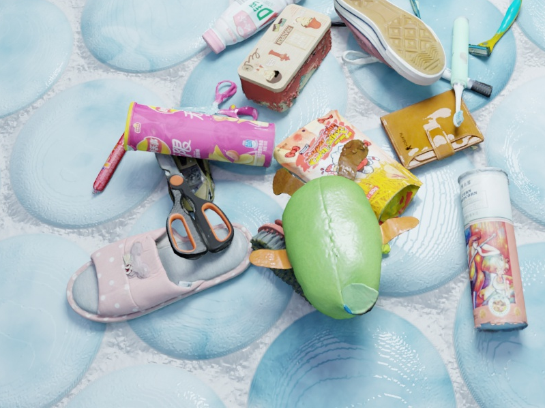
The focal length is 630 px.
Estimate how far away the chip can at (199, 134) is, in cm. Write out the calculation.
Edge pixels: (126, 125), (274, 146)
Actual size across the view ≈ 22.1 cm
Size in the image = √((274 - 126)² + (146 - 125)²) = 149 px
Depth = focal length × actual size / size in the image = 630 × 22.1 / 149 = 93.4 cm
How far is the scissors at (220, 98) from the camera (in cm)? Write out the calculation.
Edge pixels: (176, 108), (258, 117)
Actual size across the view ≈ 13.1 cm
Size in the image = √((258 - 176)² + (117 - 108)²) = 82 px
Depth = focal length × actual size / size in the image = 630 × 13.1 / 82 = 100.6 cm
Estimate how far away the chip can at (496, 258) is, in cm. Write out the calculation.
Edge pixels: (481, 168), (502, 329)
Actual size across the view ≈ 22.0 cm
Size in the image = √((502 - 481)² + (329 - 168)²) = 162 px
Depth = focal length × actual size / size in the image = 630 × 22.0 / 162 = 85.6 cm
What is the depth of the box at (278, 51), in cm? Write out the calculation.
Edge pixels: (317, 12), (254, 102)
Actual size across the view ≈ 17.9 cm
Size in the image = √((317 - 254)² + (102 - 12)²) = 110 px
Depth = focal length × actual size / size in the image = 630 × 17.9 / 110 = 102.5 cm
